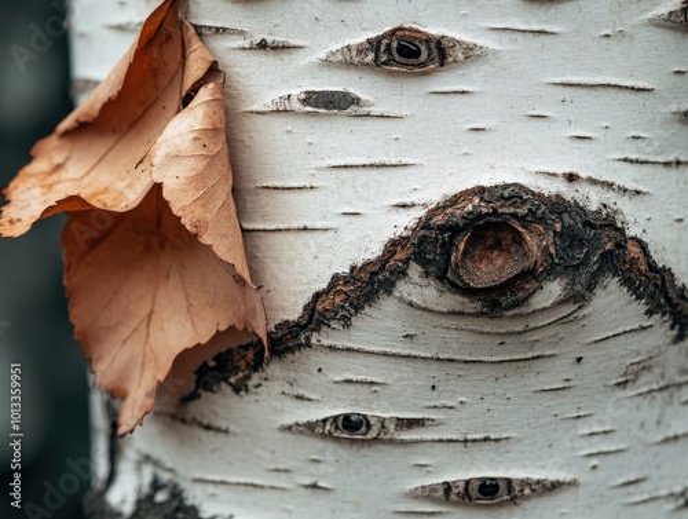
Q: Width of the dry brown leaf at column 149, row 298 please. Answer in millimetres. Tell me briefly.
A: Something like 63 millimetres.
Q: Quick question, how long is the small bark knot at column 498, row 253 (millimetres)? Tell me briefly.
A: close to 25 millimetres
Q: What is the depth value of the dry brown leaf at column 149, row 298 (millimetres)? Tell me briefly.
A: 357 millimetres.
